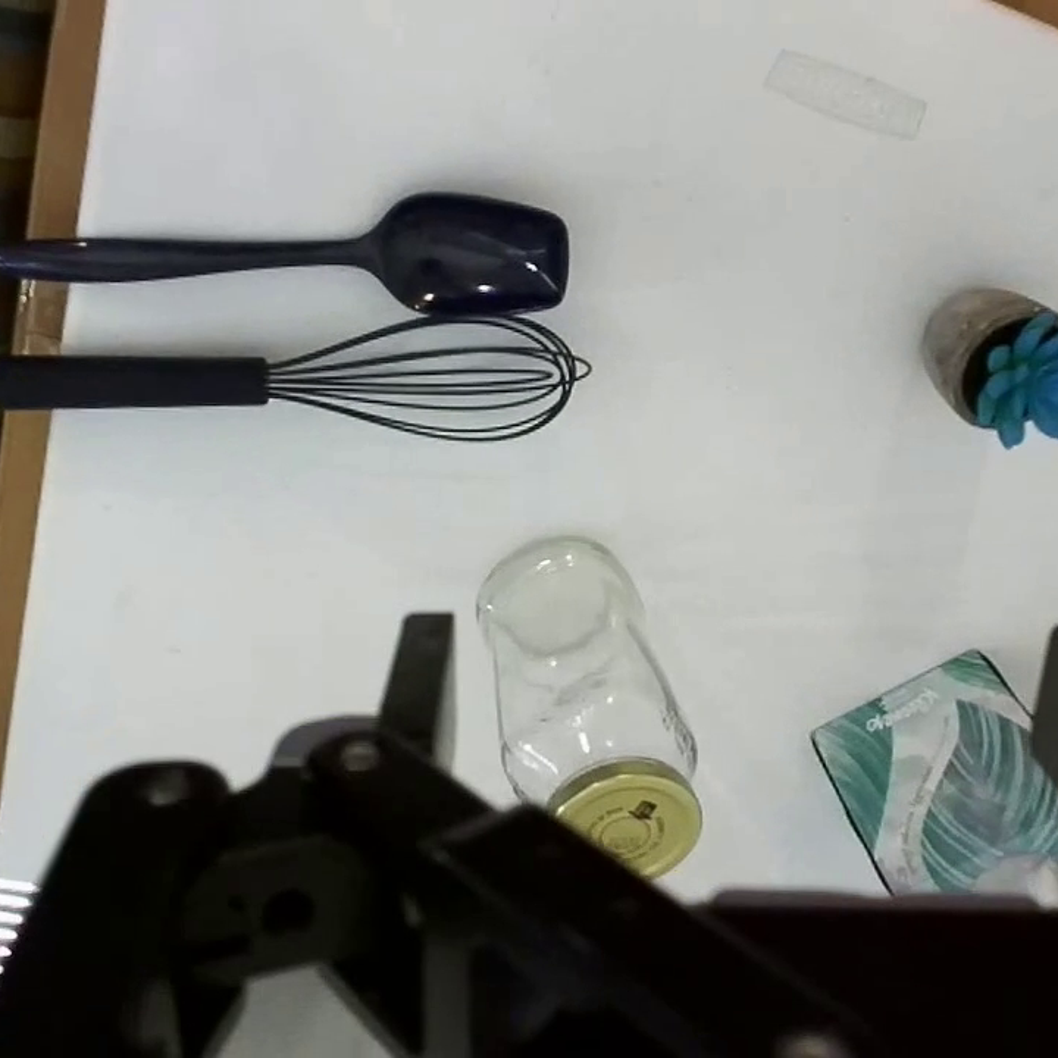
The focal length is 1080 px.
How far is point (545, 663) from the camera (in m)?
0.499
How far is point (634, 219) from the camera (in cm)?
49.2
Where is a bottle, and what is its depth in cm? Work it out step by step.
Position in the image: (578, 691)
Edge pixels: (502, 745), (668, 681)
Size in the image = √((668 − 502)² + (745 − 681)²) = 178 px
Physical size ≈ 7.9 cm
Distance from the camera = focal length × physical size / size in the image = 1080 × 7.9 / 178 = 47.9 cm
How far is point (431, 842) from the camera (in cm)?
9.4
